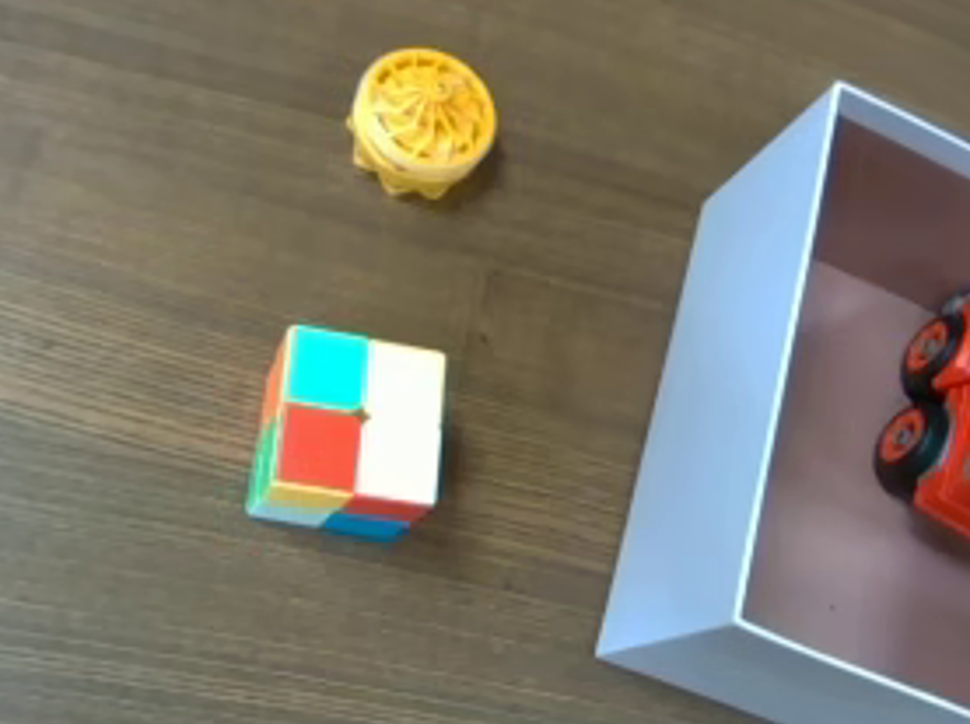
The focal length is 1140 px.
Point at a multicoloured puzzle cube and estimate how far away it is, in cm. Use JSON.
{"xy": [355, 389], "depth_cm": 33.8}
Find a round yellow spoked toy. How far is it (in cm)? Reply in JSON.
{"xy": [425, 117], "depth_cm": 40.6}
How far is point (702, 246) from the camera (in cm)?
44.3
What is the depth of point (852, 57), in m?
0.51
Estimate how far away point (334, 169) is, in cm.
41.7
